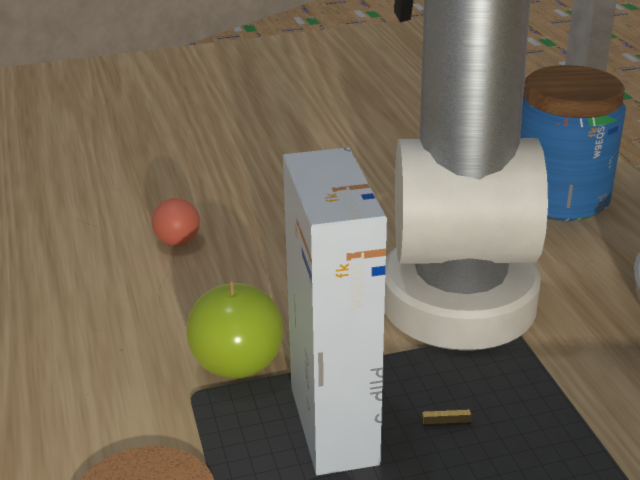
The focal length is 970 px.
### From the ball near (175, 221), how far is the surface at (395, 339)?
21.3 centimeters

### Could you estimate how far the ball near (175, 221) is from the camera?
79.9 centimeters

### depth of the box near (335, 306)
53.0 centimeters

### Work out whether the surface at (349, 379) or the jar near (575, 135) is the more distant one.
The jar near (575, 135)

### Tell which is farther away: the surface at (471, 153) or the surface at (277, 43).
The surface at (277, 43)

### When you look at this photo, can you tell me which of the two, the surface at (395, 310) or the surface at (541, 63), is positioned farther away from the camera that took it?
The surface at (541, 63)

